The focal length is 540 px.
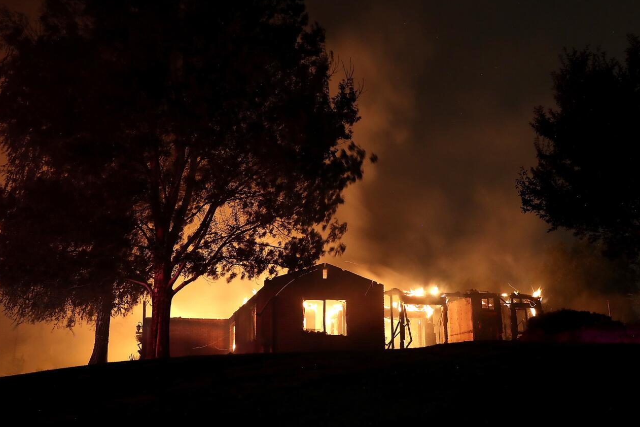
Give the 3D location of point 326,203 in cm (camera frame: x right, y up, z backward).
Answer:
(26, 39, -2071)

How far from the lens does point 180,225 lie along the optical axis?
1803 centimetres

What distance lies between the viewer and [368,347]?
3368 cm

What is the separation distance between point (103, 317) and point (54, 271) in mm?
10555

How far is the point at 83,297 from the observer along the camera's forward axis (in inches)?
915

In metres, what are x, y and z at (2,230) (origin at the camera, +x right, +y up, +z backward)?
(-10.29, -0.55, -17.42)

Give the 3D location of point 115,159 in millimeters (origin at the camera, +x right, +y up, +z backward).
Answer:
(-6216, 1623, -16410)

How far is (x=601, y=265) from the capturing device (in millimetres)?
60442

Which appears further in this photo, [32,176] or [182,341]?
[182,341]

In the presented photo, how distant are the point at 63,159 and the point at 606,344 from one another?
16.0 meters

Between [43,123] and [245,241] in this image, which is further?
[245,241]

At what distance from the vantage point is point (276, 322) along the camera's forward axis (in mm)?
32038

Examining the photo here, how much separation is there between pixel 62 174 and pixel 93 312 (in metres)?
12.0

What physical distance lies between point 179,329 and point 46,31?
111ft

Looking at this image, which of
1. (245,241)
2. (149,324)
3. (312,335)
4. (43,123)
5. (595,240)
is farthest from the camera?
(149,324)

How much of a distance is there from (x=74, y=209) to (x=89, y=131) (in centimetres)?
236

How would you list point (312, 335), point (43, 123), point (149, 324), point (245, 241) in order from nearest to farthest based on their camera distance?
point (43, 123) < point (245, 241) < point (312, 335) < point (149, 324)

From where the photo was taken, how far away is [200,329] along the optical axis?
4844cm

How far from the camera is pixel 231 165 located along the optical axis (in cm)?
1796

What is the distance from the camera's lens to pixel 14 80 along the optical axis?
16.7 m

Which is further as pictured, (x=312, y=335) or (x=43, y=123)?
(x=312, y=335)

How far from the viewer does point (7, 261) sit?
16.9 m

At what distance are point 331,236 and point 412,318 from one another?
960 inches
